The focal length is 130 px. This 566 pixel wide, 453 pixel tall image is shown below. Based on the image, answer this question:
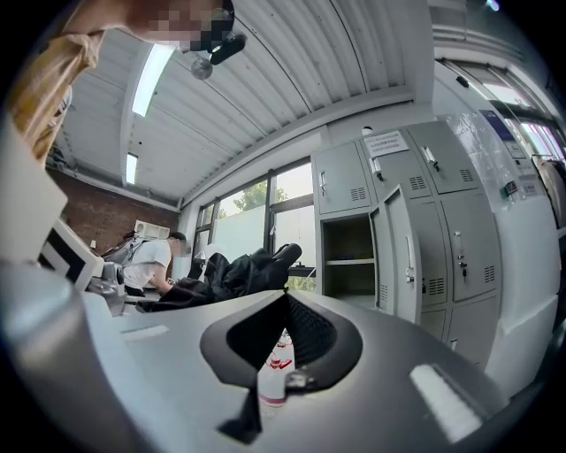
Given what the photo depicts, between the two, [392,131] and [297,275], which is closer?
[392,131]

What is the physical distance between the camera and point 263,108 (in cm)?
129.1

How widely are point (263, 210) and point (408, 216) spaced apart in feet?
5.985

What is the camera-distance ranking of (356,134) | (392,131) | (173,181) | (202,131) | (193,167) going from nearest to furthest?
1. (392,131)
2. (356,134)
3. (202,131)
4. (193,167)
5. (173,181)

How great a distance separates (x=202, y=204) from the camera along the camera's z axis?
3273mm

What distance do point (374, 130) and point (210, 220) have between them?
3240mm

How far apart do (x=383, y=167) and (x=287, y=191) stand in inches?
53.97

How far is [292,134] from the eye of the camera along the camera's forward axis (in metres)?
1.487

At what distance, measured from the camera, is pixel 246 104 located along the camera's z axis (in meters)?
1.228

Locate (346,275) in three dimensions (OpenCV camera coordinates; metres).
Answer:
(0.424, 0.353, 0.841)

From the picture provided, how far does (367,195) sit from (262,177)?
1906mm

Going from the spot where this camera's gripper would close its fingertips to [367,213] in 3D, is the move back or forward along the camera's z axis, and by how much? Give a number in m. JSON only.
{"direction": "forward", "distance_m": 0.445}

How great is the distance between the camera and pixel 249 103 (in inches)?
48.05

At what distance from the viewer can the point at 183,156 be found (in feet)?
6.270

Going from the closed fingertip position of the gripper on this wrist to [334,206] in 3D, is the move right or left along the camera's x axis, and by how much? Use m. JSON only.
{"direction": "right", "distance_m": 0.257}

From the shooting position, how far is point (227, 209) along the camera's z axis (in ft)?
8.614

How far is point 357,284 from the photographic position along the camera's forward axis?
78.9 centimetres

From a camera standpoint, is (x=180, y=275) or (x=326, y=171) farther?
(x=180, y=275)

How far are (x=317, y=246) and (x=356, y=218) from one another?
264 mm

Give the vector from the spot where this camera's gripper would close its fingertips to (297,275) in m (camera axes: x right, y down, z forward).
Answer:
(0.146, 0.499, 1.273)

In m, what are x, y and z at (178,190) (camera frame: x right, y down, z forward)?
(-2.895, -0.917, 3.017)

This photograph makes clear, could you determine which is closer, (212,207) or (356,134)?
(356,134)

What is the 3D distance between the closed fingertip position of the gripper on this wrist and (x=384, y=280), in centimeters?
51.1

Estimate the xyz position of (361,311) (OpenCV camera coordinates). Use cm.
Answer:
(4.6, 5.2, 6.5)

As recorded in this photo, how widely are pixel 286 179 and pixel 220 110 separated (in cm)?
127.4

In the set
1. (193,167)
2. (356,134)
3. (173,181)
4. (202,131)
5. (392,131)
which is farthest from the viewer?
(173,181)

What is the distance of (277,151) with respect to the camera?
167.1 centimetres
